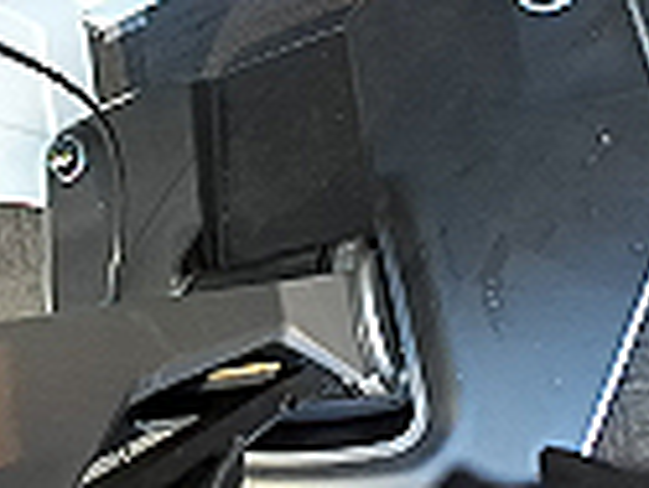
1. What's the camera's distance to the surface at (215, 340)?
The image puts the surface at (215, 340) at a depth of 18.4 cm.
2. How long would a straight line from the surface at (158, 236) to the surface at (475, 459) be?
The actual distance between the surface at (158, 236) and the surface at (475, 459) is close to 37.8 cm.
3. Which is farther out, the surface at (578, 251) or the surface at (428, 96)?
Comparing the surface at (428, 96) and the surface at (578, 251), the more distant object is the surface at (428, 96).
